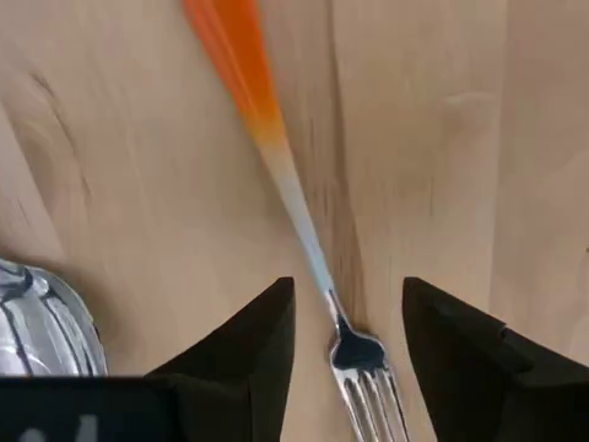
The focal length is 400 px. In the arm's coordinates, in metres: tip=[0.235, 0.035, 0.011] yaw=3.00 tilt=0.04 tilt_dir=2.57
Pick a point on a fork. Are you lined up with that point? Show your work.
Fork: at (293, 210)
Where the gripper would land: (347, 262)
Offset right in the picture ≈ -0.017 m
Offset up in the picture ≈ 0.018 m
Picture right, in the arm's axes = (cos(yaw), sin(yaw)) = (cos(3.00), sin(3.00)) = (-0.990, 0.141)
Picture up, in the arm's axes = (-sin(yaw), cos(yaw)) = (-0.141, -0.990)
Move = offset right × picture right + offset up × picture up = -0.017 × (-0.990, 0.141) + 0.018 × (-0.141, -0.990) = (0.014, -0.020) m
Target = tip + move = (0.235, 0.035) + (0.014, -0.020) = (0.249, 0.015) m
Length of the move = √(0.014² + (-0.020)²) = 0.024 m
Lined up (within 0.02 m)? 0.024 ≥ 0.02, so no
